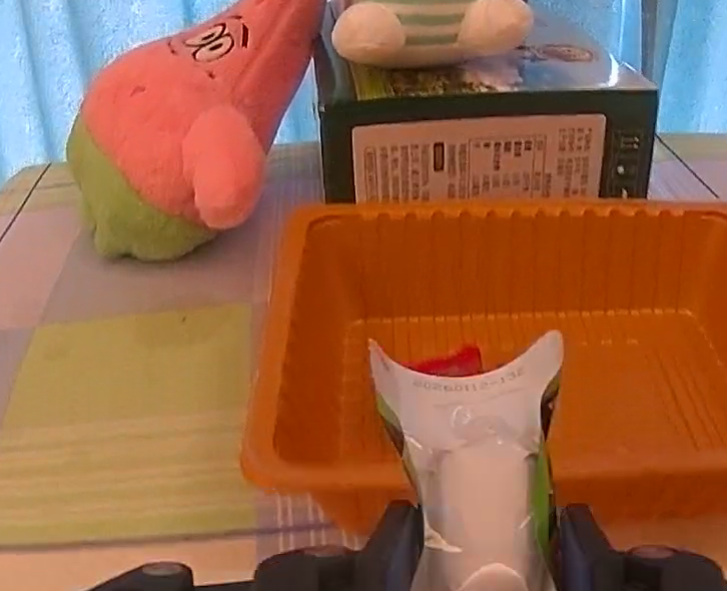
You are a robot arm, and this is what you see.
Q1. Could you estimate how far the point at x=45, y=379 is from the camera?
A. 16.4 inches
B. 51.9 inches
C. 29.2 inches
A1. A.

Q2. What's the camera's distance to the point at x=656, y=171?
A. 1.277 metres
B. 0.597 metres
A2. B.

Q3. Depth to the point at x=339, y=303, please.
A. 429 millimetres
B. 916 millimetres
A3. A.

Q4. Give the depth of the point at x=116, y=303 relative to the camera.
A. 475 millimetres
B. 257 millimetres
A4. A.

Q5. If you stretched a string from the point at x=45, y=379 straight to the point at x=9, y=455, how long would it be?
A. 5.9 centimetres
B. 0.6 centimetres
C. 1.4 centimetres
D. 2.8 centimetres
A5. A.

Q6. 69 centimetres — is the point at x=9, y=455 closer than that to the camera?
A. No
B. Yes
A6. B.

